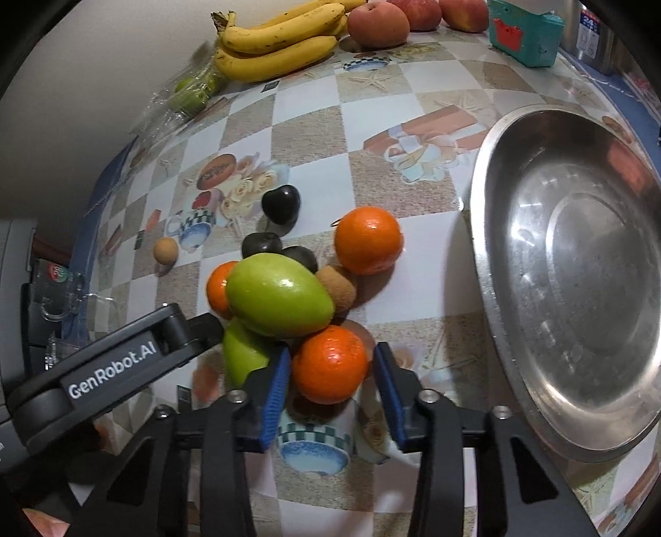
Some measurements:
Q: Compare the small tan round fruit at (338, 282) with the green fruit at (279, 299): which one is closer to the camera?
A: The green fruit.
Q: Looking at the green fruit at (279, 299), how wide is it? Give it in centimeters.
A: 4.7 cm.
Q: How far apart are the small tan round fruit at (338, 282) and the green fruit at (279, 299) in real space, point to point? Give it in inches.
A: 1.5 in.
